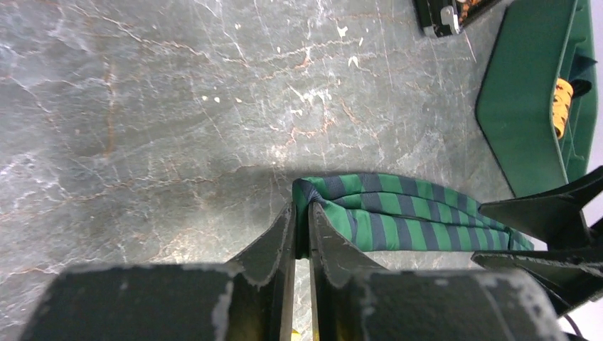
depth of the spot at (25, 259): 125 mm
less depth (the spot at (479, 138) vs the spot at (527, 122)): the spot at (527, 122)
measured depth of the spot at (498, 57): 410 mm
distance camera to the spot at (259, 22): 187 mm
